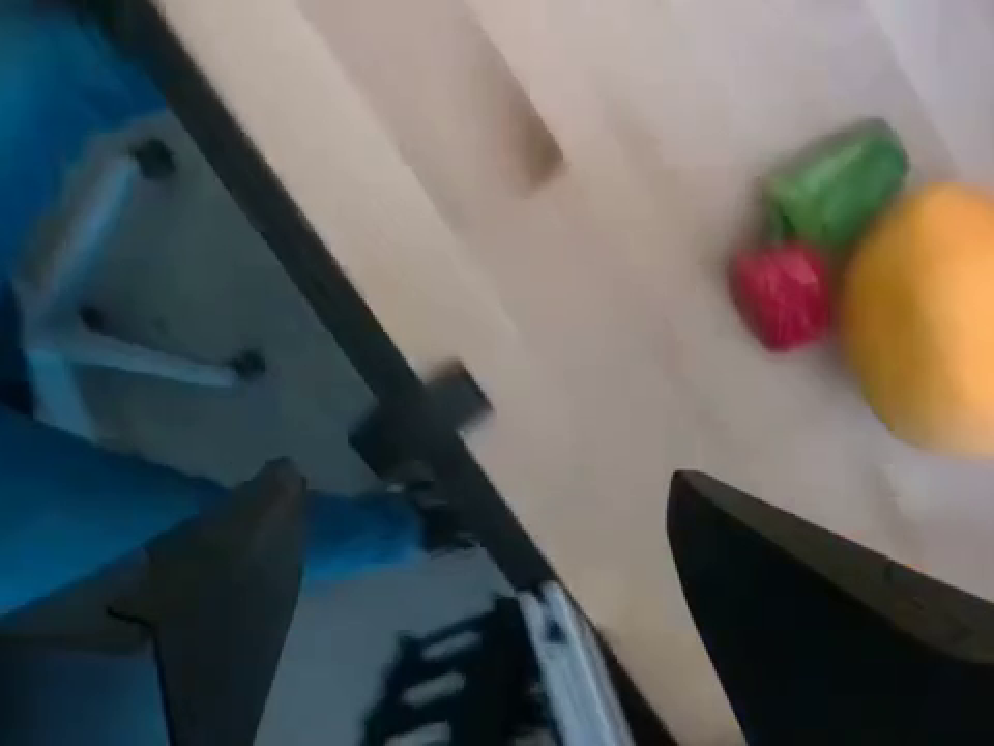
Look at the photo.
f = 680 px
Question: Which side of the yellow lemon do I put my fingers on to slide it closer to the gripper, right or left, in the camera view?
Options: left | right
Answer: right

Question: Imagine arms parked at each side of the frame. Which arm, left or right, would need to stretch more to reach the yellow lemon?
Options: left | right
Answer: left

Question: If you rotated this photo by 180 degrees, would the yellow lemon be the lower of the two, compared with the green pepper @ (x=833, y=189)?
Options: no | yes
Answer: no

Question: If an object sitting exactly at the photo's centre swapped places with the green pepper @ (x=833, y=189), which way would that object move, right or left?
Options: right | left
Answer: right

